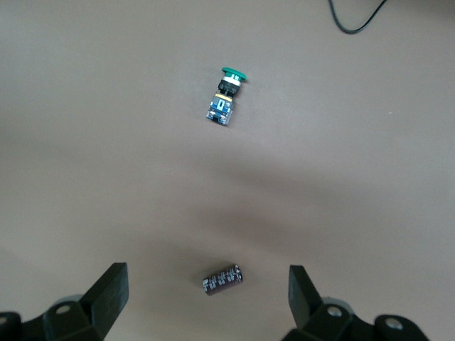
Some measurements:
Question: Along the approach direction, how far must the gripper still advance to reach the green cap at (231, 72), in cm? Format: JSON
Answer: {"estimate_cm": 24.6}

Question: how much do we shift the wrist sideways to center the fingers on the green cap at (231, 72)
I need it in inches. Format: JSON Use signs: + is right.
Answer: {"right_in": 0.6}

